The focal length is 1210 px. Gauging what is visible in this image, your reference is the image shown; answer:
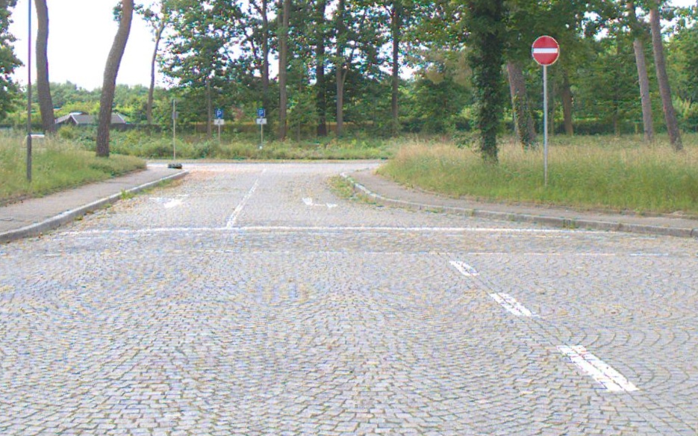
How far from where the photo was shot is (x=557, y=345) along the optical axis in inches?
339

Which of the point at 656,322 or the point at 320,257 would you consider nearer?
the point at 656,322

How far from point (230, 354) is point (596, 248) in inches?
355

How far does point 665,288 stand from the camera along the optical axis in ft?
39.3

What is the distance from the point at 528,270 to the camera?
13348 millimetres

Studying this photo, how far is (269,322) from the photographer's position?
9.53 m

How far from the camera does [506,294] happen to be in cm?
1144

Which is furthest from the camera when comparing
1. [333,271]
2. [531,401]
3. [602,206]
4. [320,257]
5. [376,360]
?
[602,206]

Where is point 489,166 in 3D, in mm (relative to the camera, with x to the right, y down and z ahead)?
(3259, -1147, 27962)

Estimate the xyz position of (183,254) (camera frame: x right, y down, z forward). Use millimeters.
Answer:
(-1998, 424, 14592)

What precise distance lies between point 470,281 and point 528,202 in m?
12.6

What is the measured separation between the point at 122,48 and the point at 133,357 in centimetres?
3847

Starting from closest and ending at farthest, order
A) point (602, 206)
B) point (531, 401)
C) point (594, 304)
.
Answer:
point (531, 401)
point (594, 304)
point (602, 206)

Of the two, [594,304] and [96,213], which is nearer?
[594,304]

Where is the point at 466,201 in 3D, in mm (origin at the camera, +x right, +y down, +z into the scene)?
(2516, -333, 25981)

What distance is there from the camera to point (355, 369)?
25.2ft

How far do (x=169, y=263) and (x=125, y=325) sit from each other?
4296 mm

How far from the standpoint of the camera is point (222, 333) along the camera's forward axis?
9039mm

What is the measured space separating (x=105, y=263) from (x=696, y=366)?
7852 mm

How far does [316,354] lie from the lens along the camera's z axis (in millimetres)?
8242

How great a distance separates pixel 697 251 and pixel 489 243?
9.37ft

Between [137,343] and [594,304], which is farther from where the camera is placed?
[594,304]

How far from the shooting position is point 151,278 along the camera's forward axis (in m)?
12.3
